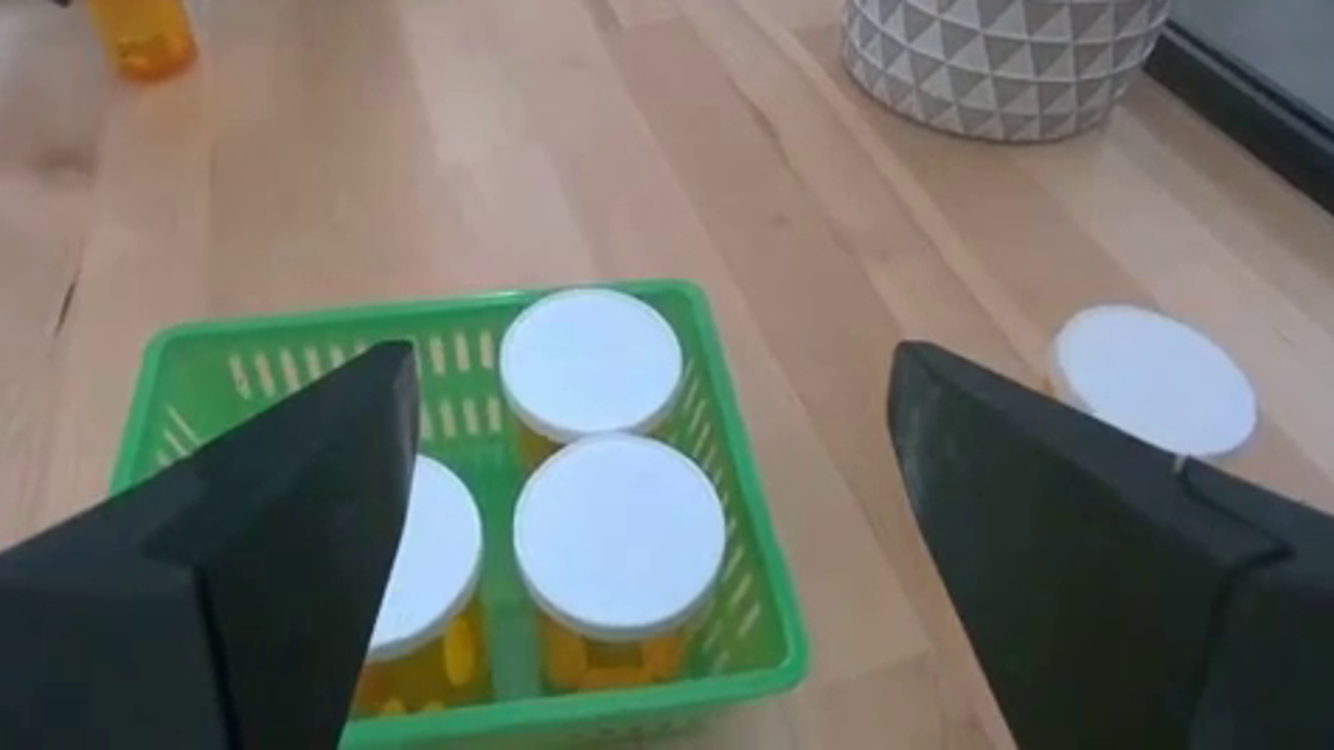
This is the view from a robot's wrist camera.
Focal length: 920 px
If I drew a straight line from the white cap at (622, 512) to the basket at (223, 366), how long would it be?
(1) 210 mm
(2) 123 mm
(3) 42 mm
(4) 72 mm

2

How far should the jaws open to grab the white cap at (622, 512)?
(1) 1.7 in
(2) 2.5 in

1

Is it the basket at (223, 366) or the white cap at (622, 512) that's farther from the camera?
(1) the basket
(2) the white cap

1

